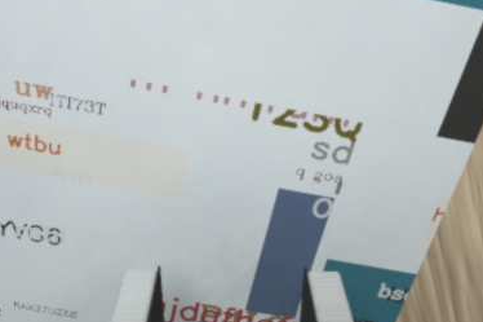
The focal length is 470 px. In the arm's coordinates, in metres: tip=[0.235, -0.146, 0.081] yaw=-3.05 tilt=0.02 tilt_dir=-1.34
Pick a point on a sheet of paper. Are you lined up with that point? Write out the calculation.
Sheet of paper: at (116, 137)
Going straight down, the gripper lands at: (232, 247)
Offset right in the picture ≈ -0.036 m
Offset up in the picture ≈ 0.042 m
Picture right, in the arm's axes = (cos(yaw), sin(yaw)) = (cos(-3.05), sin(-3.05)) = (-0.996, -0.091)
Picture up, in the arm's axes = (-sin(yaw), cos(yaw)) = (0.091, -0.996)
Move = offset right × picture right + offset up × picture up = -0.036 × (-0.996, -0.091) + 0.042 × (0.091, -0.996) = (0.040, -0.039) m
Target = tip + move = (0.235, -0.146) + (0.040, -0.039) = (0.275, -0.185) m
Length of the move = √(0.040² + (-0.039)²) = 0.056 m
Lined up (within 0.02 m)? 0.056 ≥ 0.02, so no
